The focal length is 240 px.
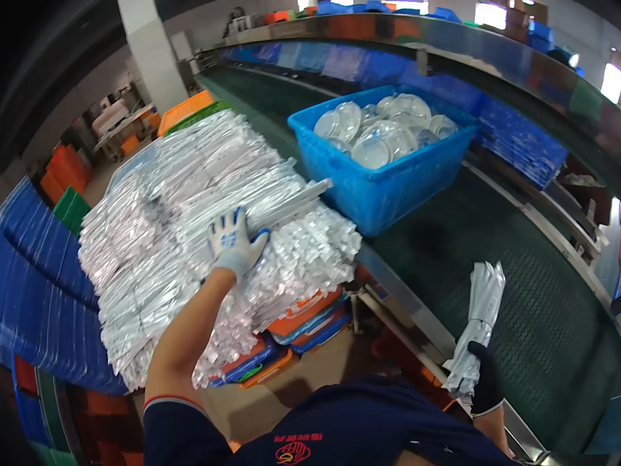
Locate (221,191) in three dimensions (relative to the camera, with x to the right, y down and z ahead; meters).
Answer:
(-0.251, -0.118, 0.626)

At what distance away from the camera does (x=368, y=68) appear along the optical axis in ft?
3.708

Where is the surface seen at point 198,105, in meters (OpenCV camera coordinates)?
(-0.707, -0.784, 1.197)

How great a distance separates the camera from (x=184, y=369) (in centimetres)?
27.7

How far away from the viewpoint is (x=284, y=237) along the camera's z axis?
525 mm

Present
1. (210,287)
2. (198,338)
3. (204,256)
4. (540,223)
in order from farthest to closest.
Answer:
(540,223), (204,256), (210,287), (198,338)

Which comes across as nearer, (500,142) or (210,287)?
(210,287)

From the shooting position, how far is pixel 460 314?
0.493m

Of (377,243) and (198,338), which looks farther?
(377,243)

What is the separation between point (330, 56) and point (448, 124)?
44.57 inches

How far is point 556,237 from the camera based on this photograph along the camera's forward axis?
1.703 ft

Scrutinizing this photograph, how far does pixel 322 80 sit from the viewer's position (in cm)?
186.3

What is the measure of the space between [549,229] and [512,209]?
18.4 centimetres

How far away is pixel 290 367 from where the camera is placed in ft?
4.228

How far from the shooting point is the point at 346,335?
1314 millimetres

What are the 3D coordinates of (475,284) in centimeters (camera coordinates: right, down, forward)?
(39.2, 12.0, 45.8)

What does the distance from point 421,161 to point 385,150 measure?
9.3 centimetres

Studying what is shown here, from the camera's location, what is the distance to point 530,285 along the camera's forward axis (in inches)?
19.01

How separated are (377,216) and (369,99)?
0.451 metres

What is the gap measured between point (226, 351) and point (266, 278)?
0.779 ft

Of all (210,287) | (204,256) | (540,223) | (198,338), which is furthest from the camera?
(540,223)

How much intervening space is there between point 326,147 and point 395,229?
36.4 cm

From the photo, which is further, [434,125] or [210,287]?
[434,125]
